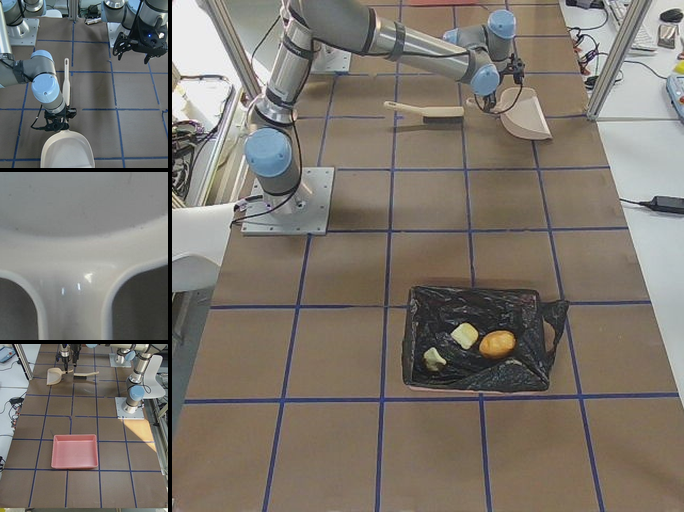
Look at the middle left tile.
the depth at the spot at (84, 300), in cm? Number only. 14.4
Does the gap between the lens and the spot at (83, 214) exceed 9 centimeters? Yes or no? Yes
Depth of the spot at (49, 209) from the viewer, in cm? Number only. 19.1
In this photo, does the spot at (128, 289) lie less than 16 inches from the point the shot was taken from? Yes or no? Yes
